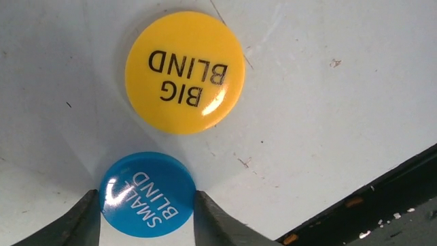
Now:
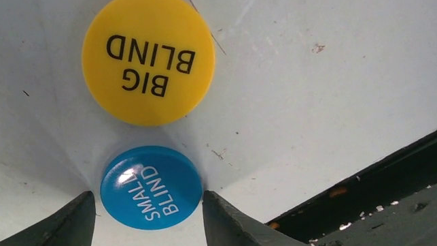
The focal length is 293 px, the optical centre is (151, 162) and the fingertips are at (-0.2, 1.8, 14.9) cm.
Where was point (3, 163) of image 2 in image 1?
[40, 172]
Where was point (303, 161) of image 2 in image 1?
[322, 169]
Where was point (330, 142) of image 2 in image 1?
[347, 151]
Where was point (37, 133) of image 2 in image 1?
[75, 143]
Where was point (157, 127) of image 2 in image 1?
[189, 135]
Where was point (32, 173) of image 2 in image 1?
[66, 182]
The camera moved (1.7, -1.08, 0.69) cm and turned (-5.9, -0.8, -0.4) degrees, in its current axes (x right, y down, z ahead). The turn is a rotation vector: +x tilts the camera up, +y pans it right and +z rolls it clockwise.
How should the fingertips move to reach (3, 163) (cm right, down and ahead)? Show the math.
Match in image 1: (40, 172)
Lens distortion: small
With the camera's turn undone = (40, 172) rotated by (5.9, 0.8, 0.4) degrees = (44, 141)
Disparity in x = 44 − 3 = 41 px
Pixels from centre = 44 − 151 = -107 px
Depth = (focal length × move right − pixels from centre × move ahead) / disparity = (293 × 1.7 − (-107) × 0.69) / 41 = (498.1 − (-73.83)) / 41 = 571.93 / 41 = 13.9 cm
Right of the camera = (x − centre x) × depth / focal length = (3 − 151) × 13.9 / 293 = -7.0 cm
Down from the camera = (y − centre y) × depth / focal length = (163 − 162) × 13.9 / 293 = 0.0 cm
Offset = (right, down, depth) − fingertips = (-7.0, 0.0, 13.9) − (-0.2, 1.8, 14.9) = (-6.8, -1.8, -1.0) cm
Would the fingertips close on that exact spot? no
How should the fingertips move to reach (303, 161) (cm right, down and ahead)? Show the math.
Match in image 1: (322, 169)
Lens distortion: small
With the camera's turn undone = (322, 169) rotated by (5.9, 0.8, 0.4) degrees = (328, 140)
Disparity in x = 328 − 303 = 25 px
Pixels from centre = 328 − 151 = 177 px
Depth = (focal length × move right − pixels from centre × move ahead) / disparity = (293 × 1.7 − 177 × 0.69) / 25 = (498.1 − 122.13) / 25 = 375.97 / 25 = 15.0 cm
Right of the camera = (x − centre x) × depth / focal length = (303 − 151) × 15.0 / 293 = 7.8 cm
Down from the camera = (y − centre y) × depth / focal length = (161 − 162) × 15.0 / 293 = -0.1 cm
Offset = (right, down, depth) − fingertips = (7.8, -0.1, 15.0) − (-0.2, 1.8, 14.9) = (8.0, -1.9, 0.1) cm
Would the fingertips close on that exact spot? no
